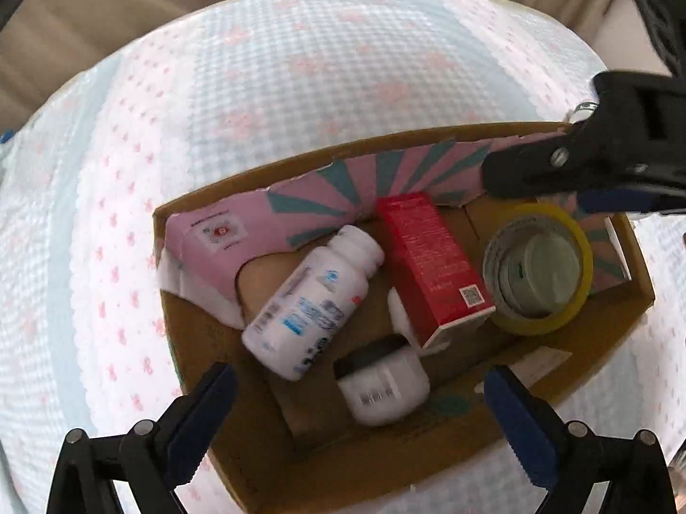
Prompt: Does the small white jar at (381, 379) fit in 0.9 inches of space side to side?
Response: no

Prompt: How far is the brown cardboard box at (270, 471) away from the small white jar at (381, 379)?
Response: 3.3 inches

Prompt: i need the depth for the small white jar at (381, 379)
Response: 6.4 inches

